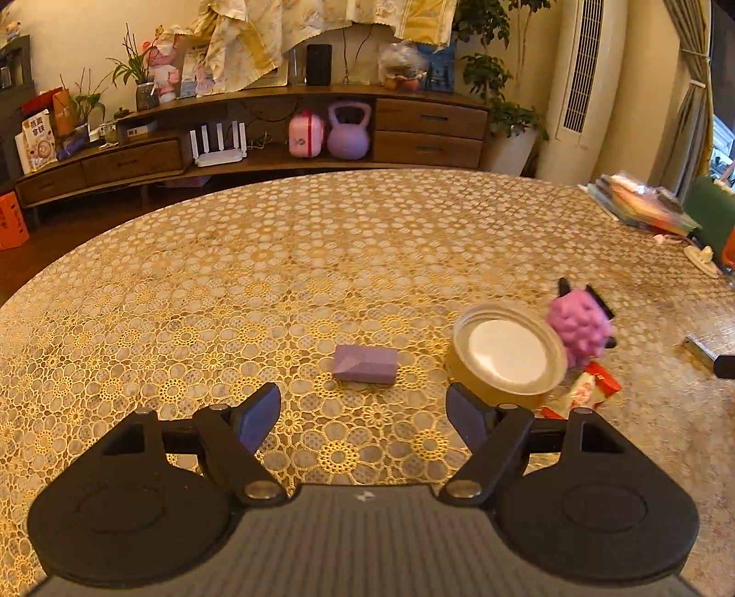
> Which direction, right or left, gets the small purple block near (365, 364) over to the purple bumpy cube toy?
right
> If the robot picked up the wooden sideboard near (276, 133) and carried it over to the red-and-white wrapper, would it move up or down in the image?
down
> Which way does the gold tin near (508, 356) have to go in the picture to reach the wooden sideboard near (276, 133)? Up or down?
up
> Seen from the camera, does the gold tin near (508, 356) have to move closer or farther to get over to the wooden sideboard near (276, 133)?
farther
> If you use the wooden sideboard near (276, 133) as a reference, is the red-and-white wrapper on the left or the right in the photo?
right
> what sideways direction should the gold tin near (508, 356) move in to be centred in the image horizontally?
left
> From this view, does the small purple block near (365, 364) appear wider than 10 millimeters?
yep
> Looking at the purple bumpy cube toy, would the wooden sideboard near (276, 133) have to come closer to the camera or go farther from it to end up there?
closer
